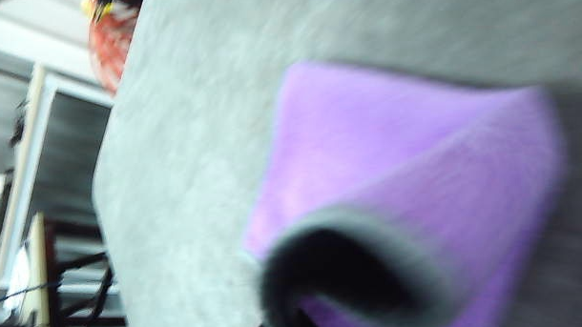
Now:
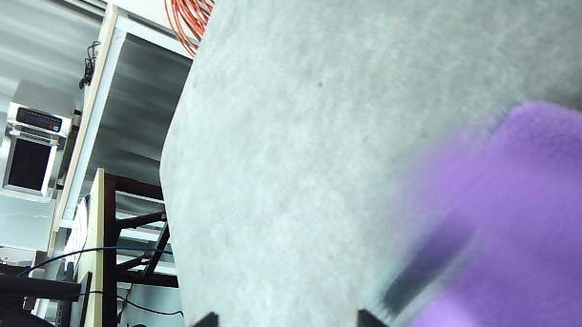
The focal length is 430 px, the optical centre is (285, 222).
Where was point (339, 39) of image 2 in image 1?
[216, 55]
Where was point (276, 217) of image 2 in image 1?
[185, 193]
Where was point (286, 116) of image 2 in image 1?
[187, 118]
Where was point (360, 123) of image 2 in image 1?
[232, 108]
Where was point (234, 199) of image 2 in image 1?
[155, 193]
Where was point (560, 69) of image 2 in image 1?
[322, 47]
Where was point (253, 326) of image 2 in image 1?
[175, 281]
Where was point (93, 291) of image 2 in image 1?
[38, 325]
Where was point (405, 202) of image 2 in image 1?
[259, 150]
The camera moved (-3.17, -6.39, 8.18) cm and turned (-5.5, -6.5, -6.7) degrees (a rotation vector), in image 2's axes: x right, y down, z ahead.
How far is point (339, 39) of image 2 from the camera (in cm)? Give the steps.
Match in image 1: (216, 55)
Lens distortion: small
Corrected for the turn = (216, 55) rotated by (5.5, 6.5, 6.7) degrees = (286, 3)
Disparity in x = 286 − 339 = -53 px
Pixels from centre = 286 − 285 = 1 px
Depth = (focal length × move right − pixels from centre × move ahead) / disparity = (430 × (-3.17) − 1 × 8.18) / (-53) = (-1363.1 − 8.18) / (-53) = -1371.28 / (-53) = 25.9 cm
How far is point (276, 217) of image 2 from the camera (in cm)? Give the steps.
Match in image 1: (185, 193)
Lens distortion: small
Corrected for the turn = (185, 193) rotated by (5.5, 6.5, 6.7) degrees = (241, 144)
Disparity in y = 144 − 217 = -73 px
Pixels from centre = 144 − 222 = -78 px
Depth = (focal length × move down − pixels from centre × move ahead) / disparity = (430 × (-6.39) − (-78) × 8.18) / (-73) = (-2747.7 − (-638.04)) / (-73) = -2109.66 / (-73) = 28.9 cm
